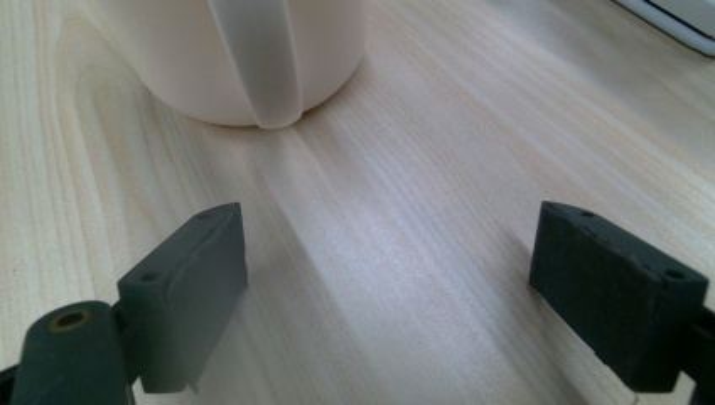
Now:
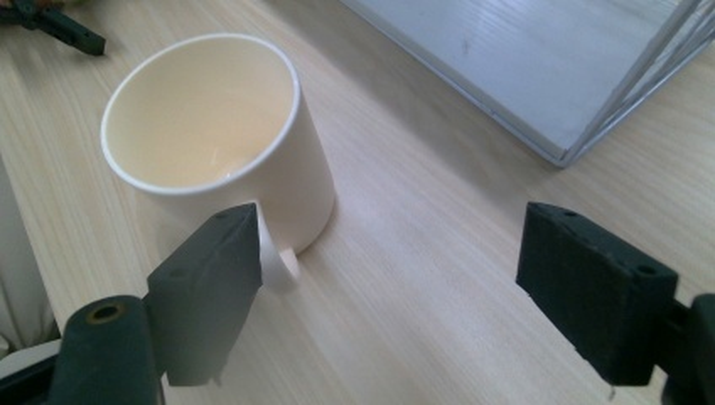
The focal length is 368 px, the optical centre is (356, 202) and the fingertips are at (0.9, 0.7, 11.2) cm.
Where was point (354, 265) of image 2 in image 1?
[386, 147]
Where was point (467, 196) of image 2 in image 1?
[568, 78]
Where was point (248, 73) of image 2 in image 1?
out of view
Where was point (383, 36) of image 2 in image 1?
out of view
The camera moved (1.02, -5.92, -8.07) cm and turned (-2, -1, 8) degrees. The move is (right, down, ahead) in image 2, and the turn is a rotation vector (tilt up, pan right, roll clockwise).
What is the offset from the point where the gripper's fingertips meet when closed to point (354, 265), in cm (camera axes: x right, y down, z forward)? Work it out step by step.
Same point in image 1: (386, 147)
Lens distortion: small
Without the rotation = (386, 147) rotated by (2, 1, -8) degrees = (384, 130)
Shift in y = 130 - 265 = -135 px
Pixels from centre = 130 - 202 = -72 px
Depth = (focal length × move down - pixels from centre × move ahead) / shift = (368 × (-5.92) - (-72) × (-8.07)) / (-135) = (-2178.56 - 581.04) / (-135) = -2759.6 / (-135) = 20.4 cm
Right of the camera = (x - centre x) × depth / focal length = (354 - 356) × 20.4 / 368 = -0.1 cm
Down from the camera = (y - centre y) × depth / focal length = (265 - 202) × 20.4 / 368 = 3.5 cm
From the fingertips = (right, down, depth) - fingertips = (-0.1, 3.5, 20.4) - (0.9, 0.7, 11.2) = (-1.0, 2.8, 9.2) cm
Between the fingers? no
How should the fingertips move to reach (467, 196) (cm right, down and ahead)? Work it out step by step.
Same point in image 1: (568, 78)
Lens distortion: small
Without the rotation = (568, 78) rotated by (2, 1, -8) degrees = (559, 33)
Shift in y = 33 - 196 = -163 px
Pixels from centre = 33 - 202 = -169 px
Depth = (focal length × move down - pixels from centre × move ahead) / shift = (368 × (-5.92) - (-169) × (-8.07)) / (-163) = (-2178.56 - 1363.83) / (-163) = -3542.39 / (-163) = 21.7 cm
Right of the camera = (x - centre x) × depth / focal length = (467 - 356) × 21.7 / 368 = 6.5 cm
Down from the camera = (y - centre y) × depth / focal length = (196 - 202) × 21.7 / 368 = -0.4 cm
From the fingertips = (right, down, depth) - fingertips = (6.5, -0.4, 21.7) - (0.9, 0.7, 11.2) = (5.6, -1.1, 10.5) cm
Between the fingers? no
